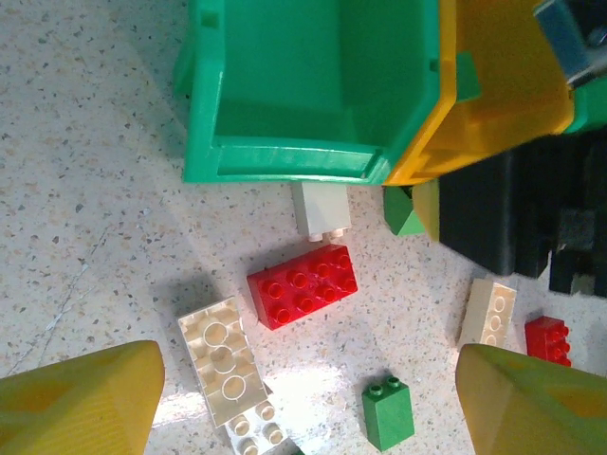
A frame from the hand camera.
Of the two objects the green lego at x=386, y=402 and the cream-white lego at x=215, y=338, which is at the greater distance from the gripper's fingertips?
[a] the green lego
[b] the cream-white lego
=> a
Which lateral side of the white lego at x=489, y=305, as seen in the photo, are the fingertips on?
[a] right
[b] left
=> b
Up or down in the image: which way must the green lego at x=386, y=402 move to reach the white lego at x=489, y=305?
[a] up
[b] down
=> a
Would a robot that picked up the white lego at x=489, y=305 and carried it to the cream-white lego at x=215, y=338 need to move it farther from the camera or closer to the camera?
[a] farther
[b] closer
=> b
